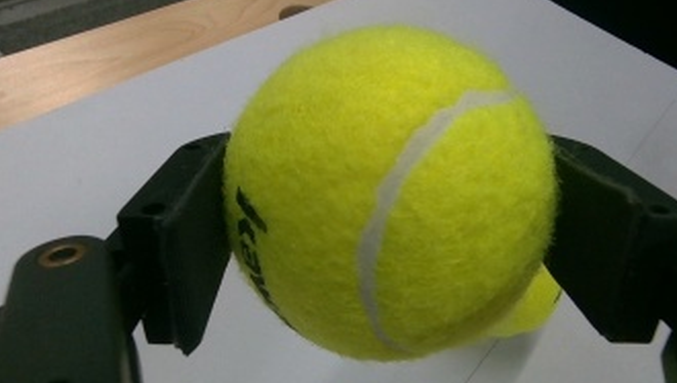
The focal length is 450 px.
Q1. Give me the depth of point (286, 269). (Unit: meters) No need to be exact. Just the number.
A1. 0.08

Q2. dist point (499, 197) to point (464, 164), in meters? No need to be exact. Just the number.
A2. 0.01

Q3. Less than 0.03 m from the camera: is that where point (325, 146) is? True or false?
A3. False

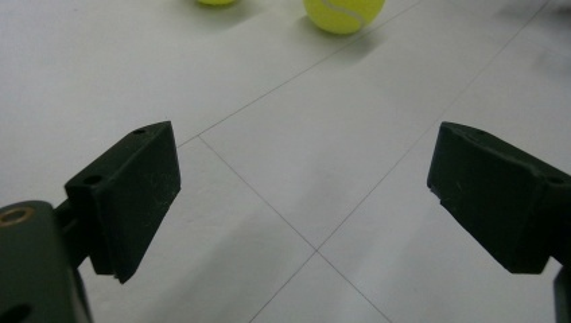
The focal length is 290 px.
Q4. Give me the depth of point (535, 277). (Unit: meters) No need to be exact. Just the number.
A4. 0.14

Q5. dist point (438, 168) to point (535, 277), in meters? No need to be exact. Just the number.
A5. 0.11

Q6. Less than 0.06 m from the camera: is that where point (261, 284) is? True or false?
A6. False

